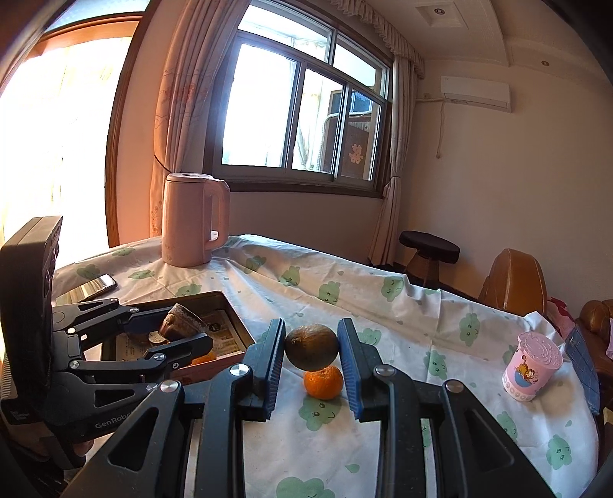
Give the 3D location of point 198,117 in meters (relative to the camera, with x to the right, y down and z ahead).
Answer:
(-0.545, -0.718, 0.897)

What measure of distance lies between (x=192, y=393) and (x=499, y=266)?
6.029 ft

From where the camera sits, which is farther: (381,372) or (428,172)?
(428,172)

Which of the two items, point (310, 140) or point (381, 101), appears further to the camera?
point (381, 101)

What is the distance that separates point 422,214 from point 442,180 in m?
0.444

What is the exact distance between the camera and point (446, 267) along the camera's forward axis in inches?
86.36

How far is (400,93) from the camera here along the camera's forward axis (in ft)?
5.756

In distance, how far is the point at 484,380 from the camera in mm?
266

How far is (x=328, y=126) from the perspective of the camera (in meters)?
1.708

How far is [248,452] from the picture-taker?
169 mm

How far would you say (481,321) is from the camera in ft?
1.137

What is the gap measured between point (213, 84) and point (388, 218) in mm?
1972

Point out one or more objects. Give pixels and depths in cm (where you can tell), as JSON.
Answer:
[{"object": "orange", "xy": [323, 382], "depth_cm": 24.0}, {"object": "dark brown round fruit", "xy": [311, 347], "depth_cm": 10.5}, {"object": "tin", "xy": [234, 318], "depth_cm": 33.4}, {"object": "pink cup", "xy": [531, 368]}]

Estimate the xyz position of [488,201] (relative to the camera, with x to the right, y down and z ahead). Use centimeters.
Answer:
(175.2, -61.0, 175.3)

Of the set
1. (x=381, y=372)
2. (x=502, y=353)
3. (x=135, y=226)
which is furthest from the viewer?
(x=135, y=226)

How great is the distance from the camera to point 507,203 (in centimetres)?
159.7

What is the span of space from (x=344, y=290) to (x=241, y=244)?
0.287 meters

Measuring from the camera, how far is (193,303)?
34.1 centimetres
